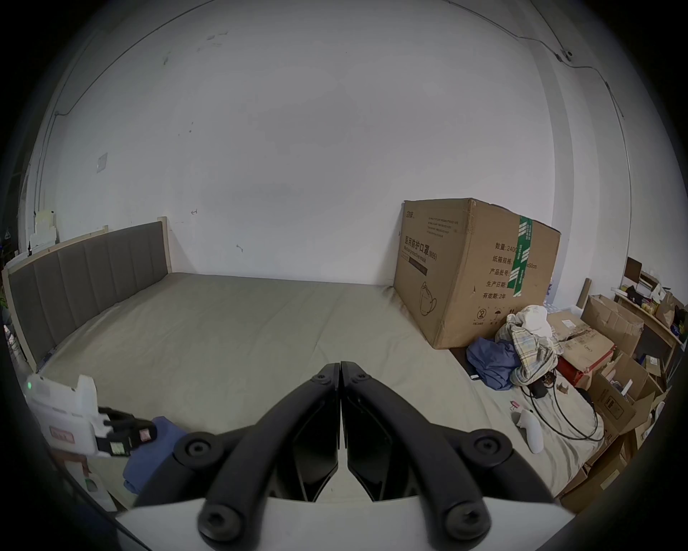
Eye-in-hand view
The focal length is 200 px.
Find the depth of the point at <352, 336>. [millimetres] No need to be exact. Answer in JSON.
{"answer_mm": 673}
Find the depth of the point at <195, 357>. [millimetres] No need to be exact. Answer in JSON.
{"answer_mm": 461}
Find the depth of the point at <282, 168>. [millimetres] No need to be exact. Answer in JSON.
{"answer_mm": 969}
